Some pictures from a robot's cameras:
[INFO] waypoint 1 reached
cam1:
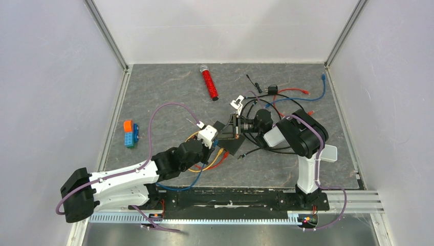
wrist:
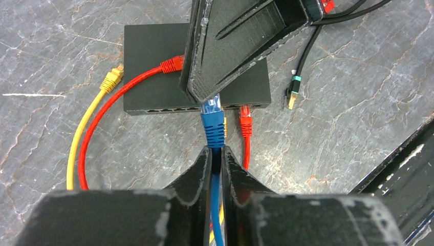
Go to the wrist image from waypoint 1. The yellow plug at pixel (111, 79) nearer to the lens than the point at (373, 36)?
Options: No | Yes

Yes

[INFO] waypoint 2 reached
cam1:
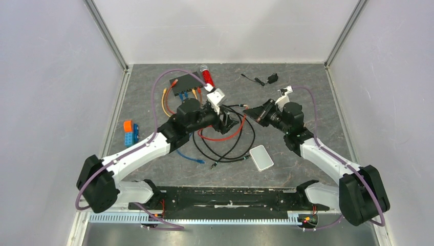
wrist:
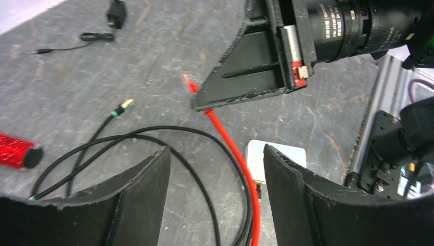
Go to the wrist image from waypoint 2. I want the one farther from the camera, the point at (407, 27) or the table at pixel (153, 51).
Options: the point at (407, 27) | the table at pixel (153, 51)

the table at pixel (153, 51)

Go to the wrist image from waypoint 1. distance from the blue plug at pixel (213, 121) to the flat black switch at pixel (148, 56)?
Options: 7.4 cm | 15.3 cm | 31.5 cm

15.3 cm

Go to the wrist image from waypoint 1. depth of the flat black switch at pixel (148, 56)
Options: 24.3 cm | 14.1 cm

24.3 cm

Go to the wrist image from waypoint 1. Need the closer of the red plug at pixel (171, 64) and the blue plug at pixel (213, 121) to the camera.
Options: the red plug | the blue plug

the blue plug

